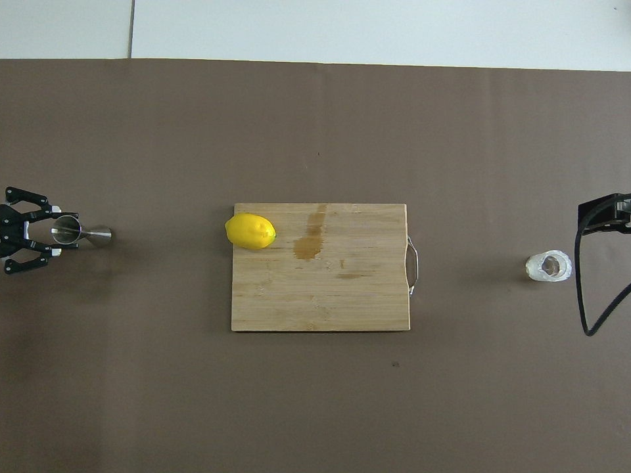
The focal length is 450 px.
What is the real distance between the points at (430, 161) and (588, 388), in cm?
52.5
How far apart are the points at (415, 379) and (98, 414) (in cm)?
58.5
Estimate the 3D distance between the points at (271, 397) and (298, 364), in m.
0.077
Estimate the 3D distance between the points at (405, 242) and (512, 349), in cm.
28.8
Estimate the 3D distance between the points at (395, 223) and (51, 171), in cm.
68.5
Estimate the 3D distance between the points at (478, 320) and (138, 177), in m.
0.720
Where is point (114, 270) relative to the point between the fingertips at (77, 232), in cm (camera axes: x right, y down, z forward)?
2.2, 7.2, 9.0
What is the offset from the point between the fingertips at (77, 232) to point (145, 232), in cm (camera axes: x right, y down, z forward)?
7.3, -0.1, 11.4
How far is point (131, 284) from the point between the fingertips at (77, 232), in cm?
14.5
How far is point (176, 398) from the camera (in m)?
0.832
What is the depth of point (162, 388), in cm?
83.7
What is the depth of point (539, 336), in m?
0.856
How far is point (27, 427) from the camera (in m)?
0.818
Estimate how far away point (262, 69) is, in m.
0.928
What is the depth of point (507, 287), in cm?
87.3
